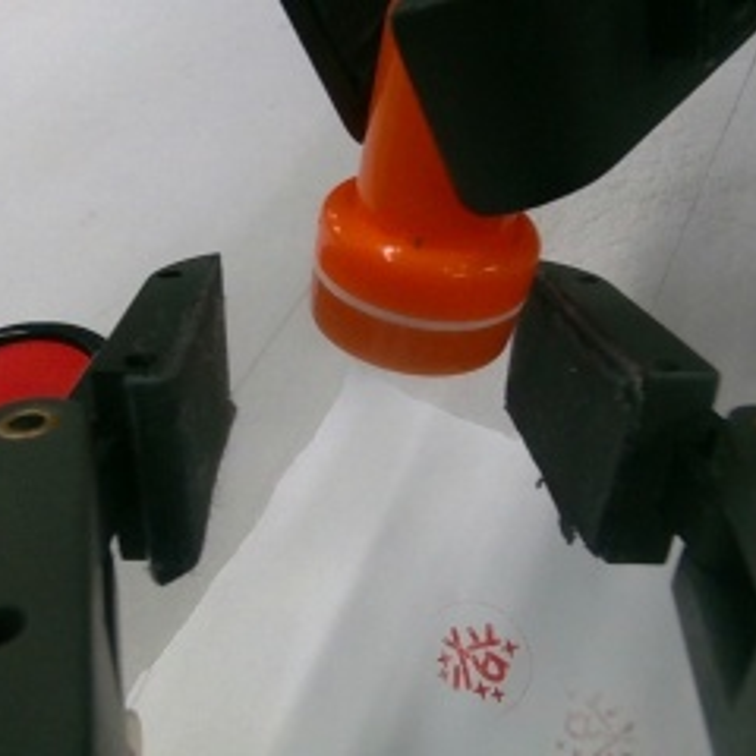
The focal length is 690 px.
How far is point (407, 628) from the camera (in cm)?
15.2
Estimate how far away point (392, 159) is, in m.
0.07
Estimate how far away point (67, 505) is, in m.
0.06
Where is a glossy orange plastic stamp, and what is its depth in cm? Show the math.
Pixel: (423, 266)
Edges: (346, 183), (539, 251)
Size in pixels = sqrt((539 - 346)^2 + (251 - 183)^2) = 205 px
Actual size: about 2.4 cm
Depth = focal length * actual size / size in pixels = 690 * 2.4 / 205 = 8.1 cm
